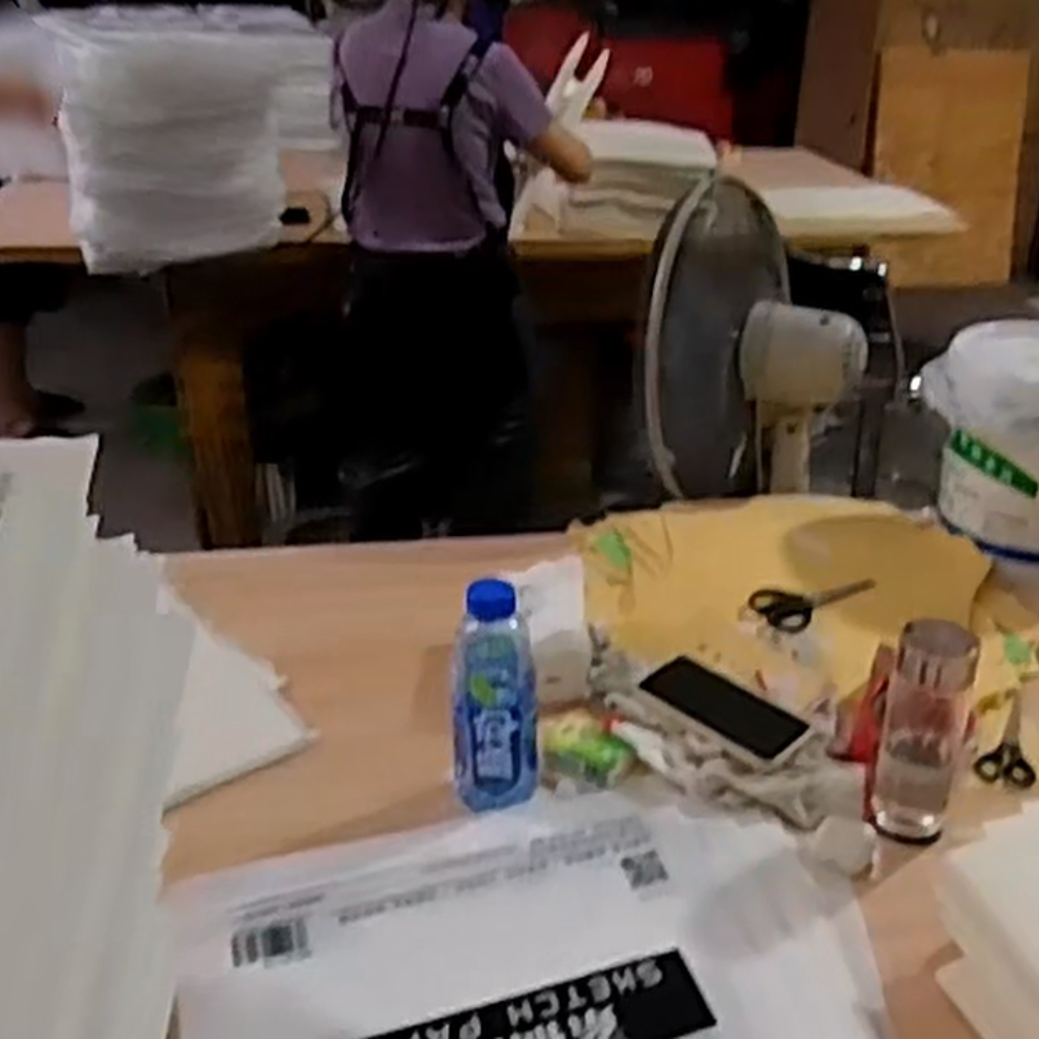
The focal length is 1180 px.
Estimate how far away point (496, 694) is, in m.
0.919
